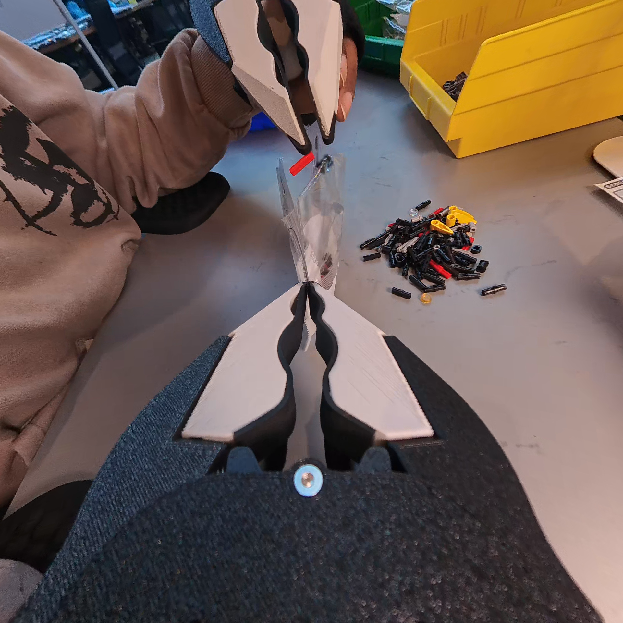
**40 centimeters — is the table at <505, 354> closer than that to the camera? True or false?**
true

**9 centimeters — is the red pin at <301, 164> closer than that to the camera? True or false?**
false

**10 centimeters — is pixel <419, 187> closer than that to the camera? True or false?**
false

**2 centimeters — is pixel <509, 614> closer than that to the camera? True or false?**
false

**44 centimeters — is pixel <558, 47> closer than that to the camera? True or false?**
true

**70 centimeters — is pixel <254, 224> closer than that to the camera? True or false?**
true

